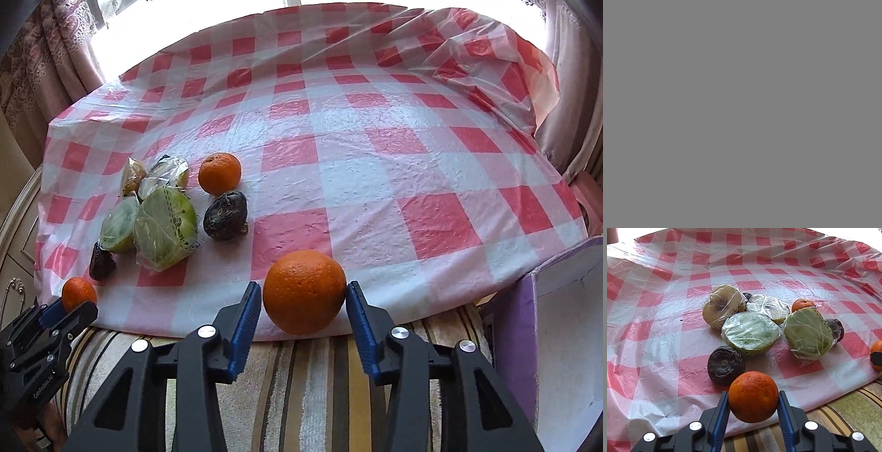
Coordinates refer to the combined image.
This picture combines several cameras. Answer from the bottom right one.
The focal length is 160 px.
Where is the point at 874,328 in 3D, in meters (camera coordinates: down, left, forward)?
(-0.031, -0.267, 0.247)

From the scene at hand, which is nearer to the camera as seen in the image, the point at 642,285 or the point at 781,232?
the point at 642,285

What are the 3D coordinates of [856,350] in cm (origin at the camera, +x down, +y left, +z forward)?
(1.2, -16.9, 19.7)

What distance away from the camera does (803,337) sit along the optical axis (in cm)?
16.9

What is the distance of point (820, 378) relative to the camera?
162mm

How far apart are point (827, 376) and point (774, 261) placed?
505 millimetres

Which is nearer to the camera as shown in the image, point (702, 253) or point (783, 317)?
point (783, 317)

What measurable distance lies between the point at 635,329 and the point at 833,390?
0.992ft

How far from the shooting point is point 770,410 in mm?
95

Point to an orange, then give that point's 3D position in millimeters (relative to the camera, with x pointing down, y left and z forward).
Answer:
[753, 396], at (35, -5, 95)

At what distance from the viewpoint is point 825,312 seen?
27.3 cm

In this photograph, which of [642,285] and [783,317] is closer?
[783,317]

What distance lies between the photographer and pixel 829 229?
2.018ft

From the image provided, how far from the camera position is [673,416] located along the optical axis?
12.7 centimetres

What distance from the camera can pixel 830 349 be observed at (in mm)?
198

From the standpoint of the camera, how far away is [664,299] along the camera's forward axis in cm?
30.6

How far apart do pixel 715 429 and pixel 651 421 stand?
89mm

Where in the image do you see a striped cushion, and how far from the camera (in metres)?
(858, 419), 0.106 metres

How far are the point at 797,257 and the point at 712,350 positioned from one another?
552mm
